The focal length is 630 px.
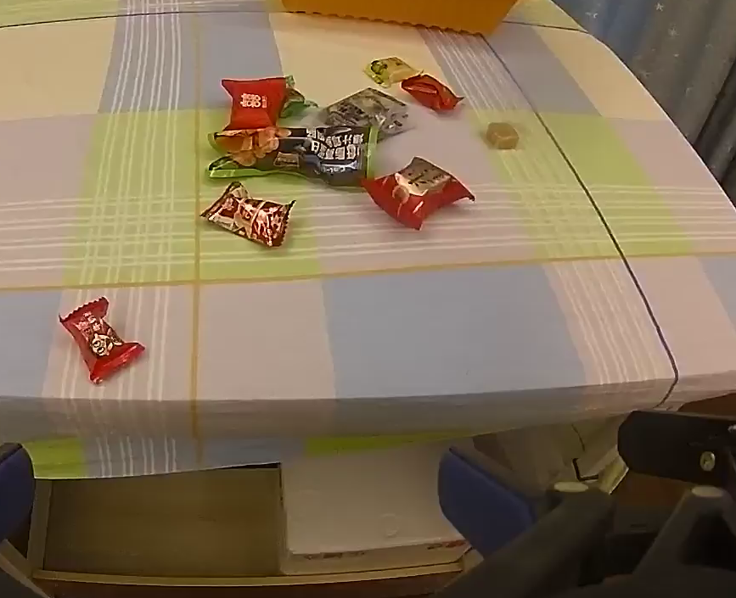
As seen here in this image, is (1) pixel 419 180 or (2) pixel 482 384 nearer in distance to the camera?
(2) pixel 482 384

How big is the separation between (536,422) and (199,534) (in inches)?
25.24

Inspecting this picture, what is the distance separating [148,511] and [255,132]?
2.181 ft

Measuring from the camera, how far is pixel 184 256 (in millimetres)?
362

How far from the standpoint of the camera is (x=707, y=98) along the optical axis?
1.36 metres

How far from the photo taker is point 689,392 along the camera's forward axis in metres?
0.38

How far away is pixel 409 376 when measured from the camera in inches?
13.26

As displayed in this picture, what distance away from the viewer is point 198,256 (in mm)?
364

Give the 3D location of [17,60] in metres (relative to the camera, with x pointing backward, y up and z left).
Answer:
(-0.472, 0.216, 0.302)

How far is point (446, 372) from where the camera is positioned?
34.3 centimetres

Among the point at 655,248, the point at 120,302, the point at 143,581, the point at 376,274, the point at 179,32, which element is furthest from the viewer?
the point at 143,581

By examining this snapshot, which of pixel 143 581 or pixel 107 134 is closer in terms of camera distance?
pixel 107 134

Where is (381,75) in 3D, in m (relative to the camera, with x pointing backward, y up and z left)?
(-0.523, 0.190, -0.017)

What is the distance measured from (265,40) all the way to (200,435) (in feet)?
1.25

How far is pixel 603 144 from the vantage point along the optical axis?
1.729 feet

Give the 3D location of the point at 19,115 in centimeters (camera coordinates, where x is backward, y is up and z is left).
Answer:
(-42.3, 14.5, 26.4)

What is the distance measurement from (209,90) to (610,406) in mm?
377

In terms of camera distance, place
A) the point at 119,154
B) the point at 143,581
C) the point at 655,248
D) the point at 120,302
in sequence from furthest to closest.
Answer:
1. the point at 143,581
2. the point at 655,248
3. the point at 119,154
4. the point at 120,302

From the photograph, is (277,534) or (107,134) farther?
(277,534)

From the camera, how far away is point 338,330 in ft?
1.14

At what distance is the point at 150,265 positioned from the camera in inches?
13.90

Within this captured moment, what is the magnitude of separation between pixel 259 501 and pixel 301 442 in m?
0.61

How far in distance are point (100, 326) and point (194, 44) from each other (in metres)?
0.33
